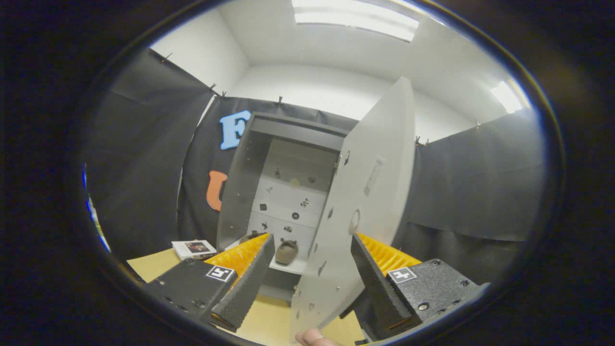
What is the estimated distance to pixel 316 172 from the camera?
31.03 inches

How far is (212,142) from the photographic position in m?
1.05

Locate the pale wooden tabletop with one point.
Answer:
(154, 266)

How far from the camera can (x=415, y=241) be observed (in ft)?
2.80

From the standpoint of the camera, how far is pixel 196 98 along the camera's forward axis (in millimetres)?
793

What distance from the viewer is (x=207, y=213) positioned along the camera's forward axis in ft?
3.38

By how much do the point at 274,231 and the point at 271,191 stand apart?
0.24 metres

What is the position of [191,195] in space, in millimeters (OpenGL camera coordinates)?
(-960, -147, -989)

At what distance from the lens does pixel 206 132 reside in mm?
1028

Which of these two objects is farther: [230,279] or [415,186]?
[415,186]

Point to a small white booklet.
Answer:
(193,248)

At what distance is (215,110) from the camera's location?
41.27 inches

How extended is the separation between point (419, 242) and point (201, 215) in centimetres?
165.4

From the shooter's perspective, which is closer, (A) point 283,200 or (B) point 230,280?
(B) point 230,280

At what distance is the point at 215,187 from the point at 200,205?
0.745ft

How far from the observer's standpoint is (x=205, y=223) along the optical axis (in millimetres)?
1023

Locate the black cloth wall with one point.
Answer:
(139, 168)

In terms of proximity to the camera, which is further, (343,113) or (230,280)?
(343,113)

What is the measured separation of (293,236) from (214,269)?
0.74 metres

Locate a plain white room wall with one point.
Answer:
[307,89]

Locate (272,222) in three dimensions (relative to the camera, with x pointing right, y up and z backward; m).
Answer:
(-0.199, -0.252, -0.754)
